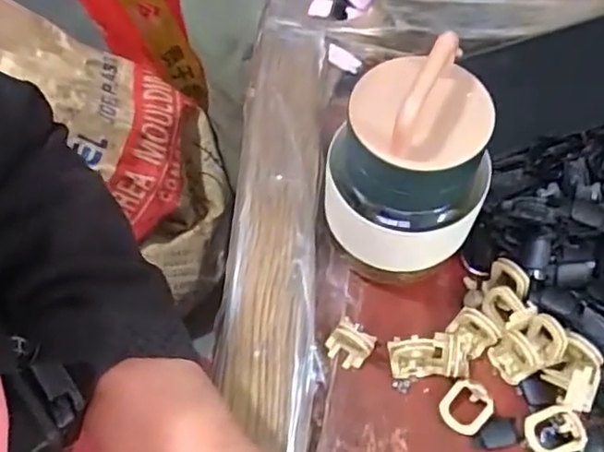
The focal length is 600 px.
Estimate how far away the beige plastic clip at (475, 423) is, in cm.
29.3
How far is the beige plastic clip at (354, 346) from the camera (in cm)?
30.4
